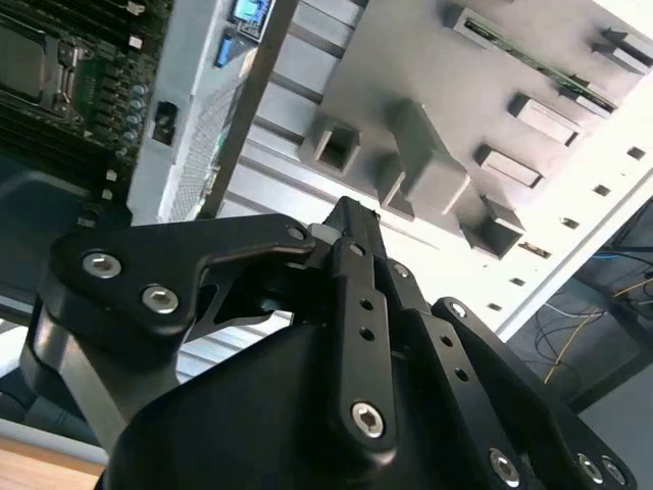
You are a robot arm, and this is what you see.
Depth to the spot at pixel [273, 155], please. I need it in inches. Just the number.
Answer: 14.4
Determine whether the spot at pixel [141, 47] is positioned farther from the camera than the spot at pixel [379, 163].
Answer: No
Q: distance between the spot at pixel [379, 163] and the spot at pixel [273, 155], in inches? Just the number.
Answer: 3.7
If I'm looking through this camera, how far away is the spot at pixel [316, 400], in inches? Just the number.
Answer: 2.9
